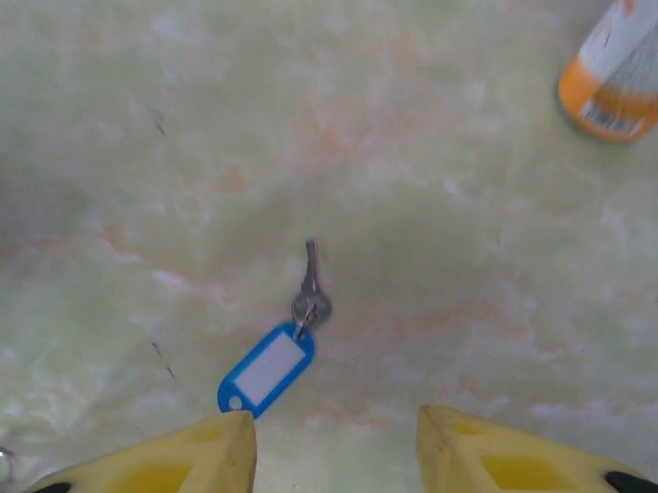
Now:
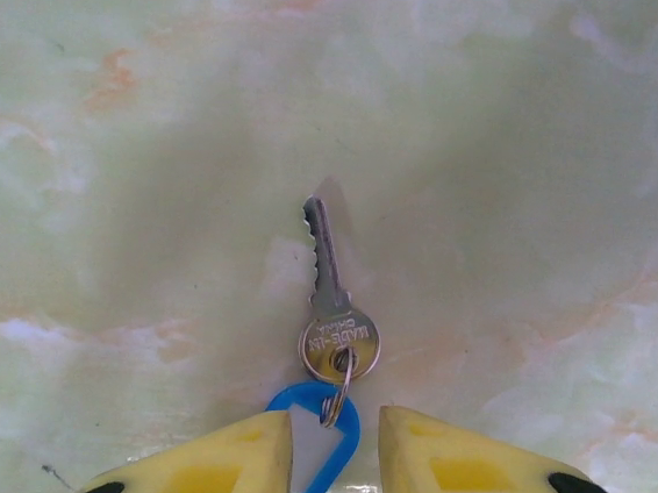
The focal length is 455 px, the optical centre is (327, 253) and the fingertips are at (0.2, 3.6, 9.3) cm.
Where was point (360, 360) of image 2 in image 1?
[320, 317]
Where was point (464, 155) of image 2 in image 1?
[386, 232]
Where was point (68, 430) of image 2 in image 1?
[170, 328]
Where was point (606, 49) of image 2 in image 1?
[459, 196]
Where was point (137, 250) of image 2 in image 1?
[226, 250]
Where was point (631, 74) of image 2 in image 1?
[472, 208]
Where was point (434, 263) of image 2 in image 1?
[365, 279]
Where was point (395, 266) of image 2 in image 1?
[345, 277]
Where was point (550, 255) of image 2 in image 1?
[425, 287]
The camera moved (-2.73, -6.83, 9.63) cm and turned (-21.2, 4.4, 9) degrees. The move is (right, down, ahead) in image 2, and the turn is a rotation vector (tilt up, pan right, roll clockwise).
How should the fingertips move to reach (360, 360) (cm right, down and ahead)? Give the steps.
Match in image 1: (320, 317)
Lens distortion: small
Without the rotation = (320, 317) rotated by (21.2, -4.4, -9) degrees = (281, 150)
Shift in y = 150 - 360 = -210 px
Pixels from centre = 150 - 253 = -103 px
Depth = (focal length * move down - pixels from centre * move ahead) / shift = (455 * (-6.83) - (-103) * 9.63) / (-210) = (-3107.65 - (-991.89)) / (-210) = -2115.76 / (-210) = 10.1 cm
Right of the camera = (x - centre x) * depth / focal length = (360 - 327) * 10.1 / 455 = 0.7 cm
Down from the camera = (y - centre y) * depth / focal length = (360 - 253) * 10.1 / 455 = 2.4 cm
From the fingertips = (right, down, depth) - fingertips = (0.7, 2.4, 10.1) - (0.2, 3.6, 9.3) = (0.5, -1.2, 0.8) cm
Between the fingers? maybe
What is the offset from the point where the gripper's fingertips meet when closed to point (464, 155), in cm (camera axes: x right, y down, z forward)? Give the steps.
Match in image 1: (386, 232)
Lens distortion: small
Without the rotation = (386, 232) rotated by (21.2, -4.4, -9) degrees = (336, 46)
Shift in x = 336 - 464 = -128 px
Pixels from centre = 336 - 327 = 9 px
Depth = (focal length * move right - pixels from centre * move ahead) / shift = (455 * (-2.73) - 9 * 9.63) / (-128) = (-1242.15 - 86.67) / (-128) = -1328.82 / (-128) = 10.4 cm
Right of the camera = (x - centre x) * depth / focal length = (464 - 327) * 10.4 / 455 = 3.1 cm
Down from the camera = (y - centre y) * depth / focal length = (155 - 253) * 10.4 / 455 = -2.2 cm
From the fingertips = (right, down, depth) - fingertips = (3.1, -2.2, 10.4) - (0.2, 3.6, 9.3) = (2.9, -5.8, 1.1) cm
Between the fingers? no
